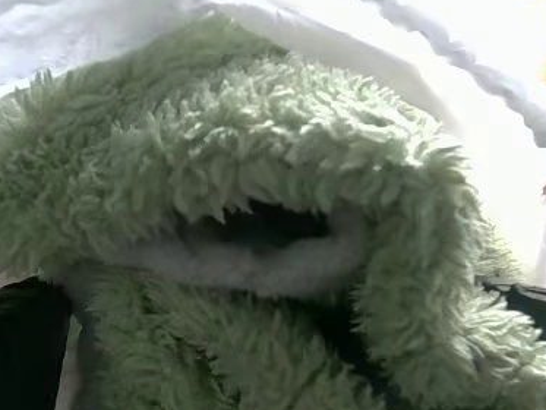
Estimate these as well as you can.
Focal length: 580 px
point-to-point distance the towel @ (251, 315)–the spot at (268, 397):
1.0 centimeters
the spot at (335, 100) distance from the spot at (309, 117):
0.6 centimeters
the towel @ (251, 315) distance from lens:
6.8 centimeters
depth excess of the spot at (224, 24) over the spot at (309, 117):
2.3 centimeters
